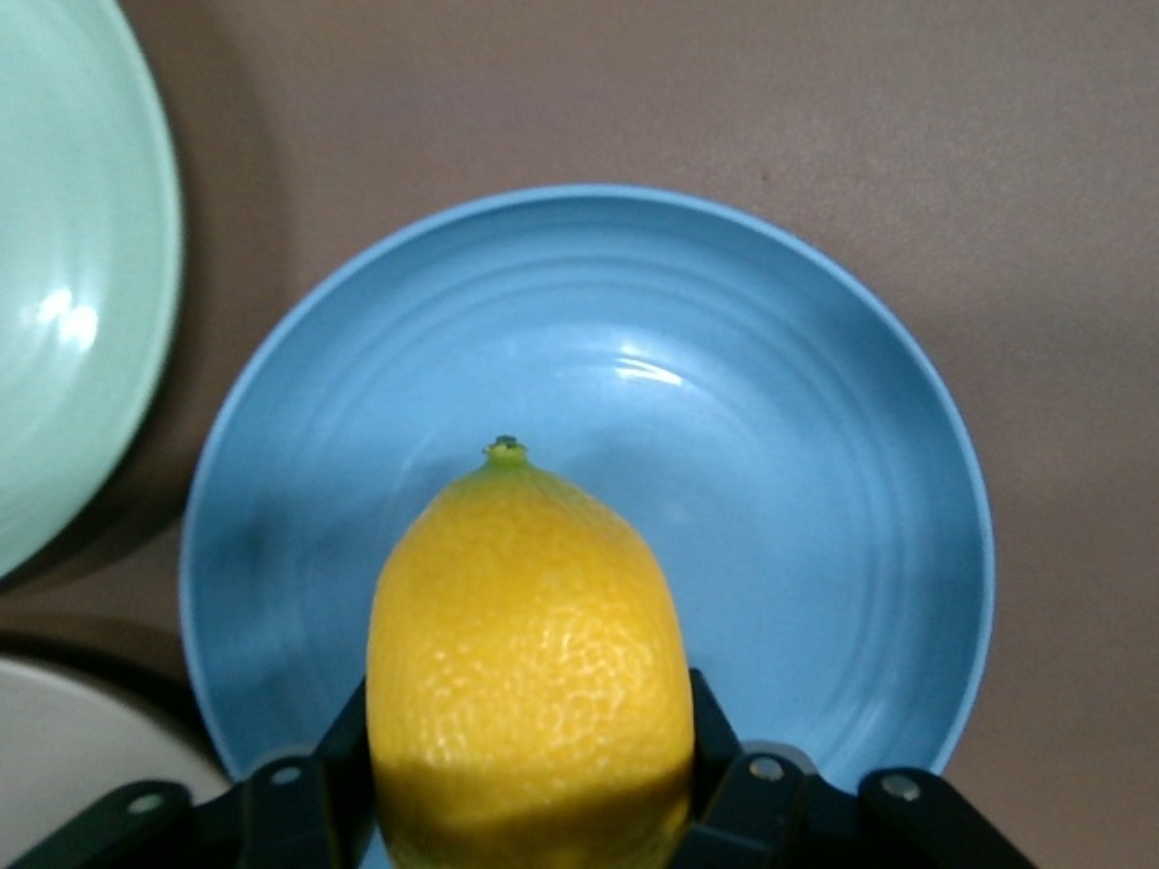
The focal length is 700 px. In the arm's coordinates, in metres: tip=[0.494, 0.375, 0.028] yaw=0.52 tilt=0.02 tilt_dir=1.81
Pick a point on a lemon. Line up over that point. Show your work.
Lemon: at (529, 696)
Where the gripper would land: (542, 649)
Error right in the picture ≈ 0.002 m
Error up in the picture ≈ 0.028 m, after correcting for the viewing angle (in raw pixels, the point is below the landing spot)
Picture right, in the arm's axes = (cos(yaw), sin(yaw)) = (cos(0.52), sin(0.52)) = (0.868, 0.497)
Picture up, in the arm's axes = (-sin(yaw), cos(yaw)) = (-0.497, 0.868)
Move = error right × picture right + error up × picture up = 0.002 × (0.868, 0.497) + 0.028 × (-0.497, 0.868) = (-0.012, 0.025) m
Goal = tip + move = (0.494, 0.375) + (-0.012, 0.025) = (0.482, 0.400) m
Distance to move = √((-0.012)² + 0.025²) = 0.028 m
Lined up already (within 0.02 m)? 0.028 ≥ 0.02, so no
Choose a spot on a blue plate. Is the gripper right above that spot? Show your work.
Blue plate: at (681, 361)
Where the gripper would land: (542, 649)
Error right in the picture ≈ 0.035 m
Error up in the picture ≈ 0.078 m
Picture right, in the arm's axes = (cos(yaw), sin(yaw)) = (cos(0.52), sin(0.52)) = (0.868, 0.497)
Picture up, in the arm's axes = (-sin(yaw), cos(yaw)) = (-0.497, 0.868)
Move = error right × picture right + error up × picture up = 0.035 × (0.868, 0.497) + 0.078 × (-0.497, 0.868) = (-0.008, 0.085) m
Goal = tip + move = (0.494, 0.375) + (-0.008, 0.085) = (0.486, 0.460) m
Distance to move = √((-0.008)² + 0.085²) = 0.085 m
Lined up (within 0.02 m)? 0.085 ≥ 0.02, so no
